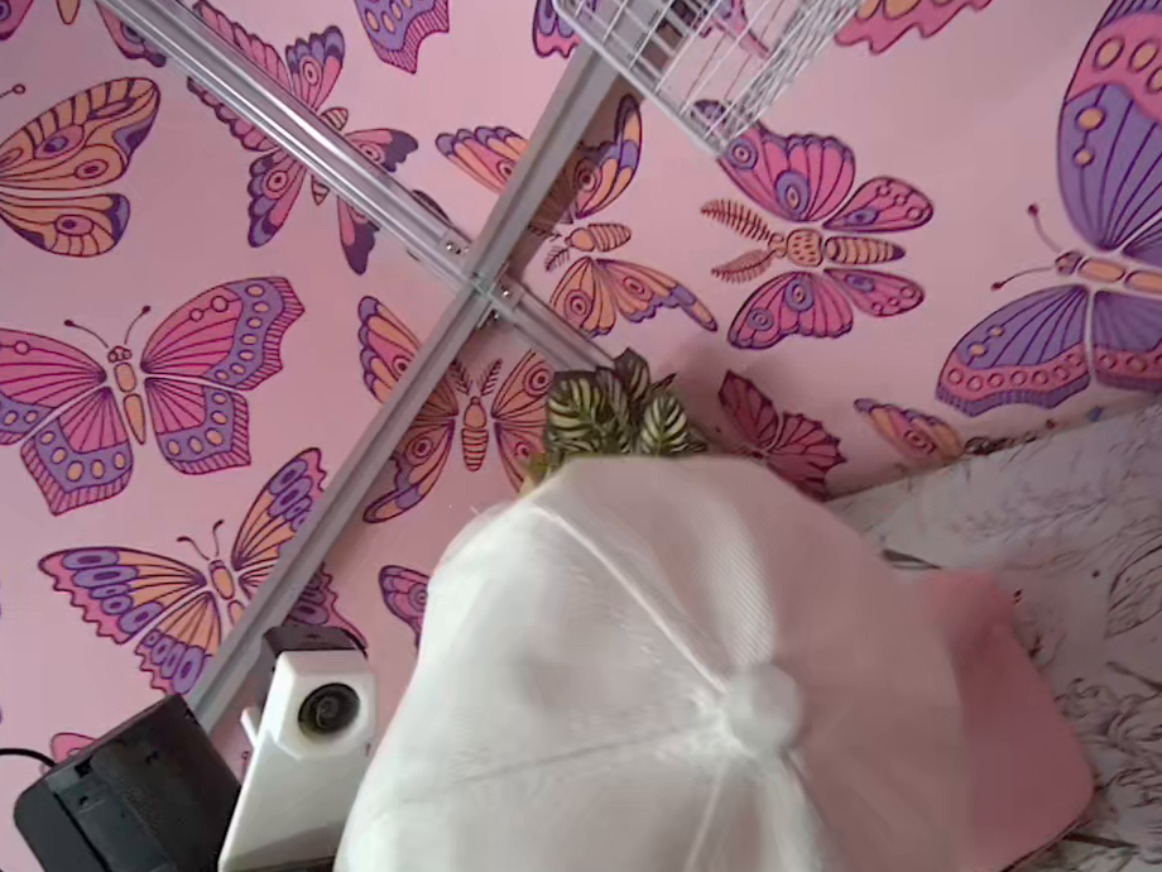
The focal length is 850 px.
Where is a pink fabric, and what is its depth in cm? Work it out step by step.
Pixel: (1032, 781)
Edge pixels: (991, 577), (1030, 851)
Span in the image = sqrt((1030 - 991)^2 + (851 - 577)^2) = 277 px
True span ≈ 15.3 cm
Distance from the camera = focal length * true span / span in the image = 850 * 15.3 / 277 = 46.9 cm
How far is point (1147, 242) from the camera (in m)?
0.496
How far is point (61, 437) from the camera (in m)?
0.695
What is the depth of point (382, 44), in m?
0.668
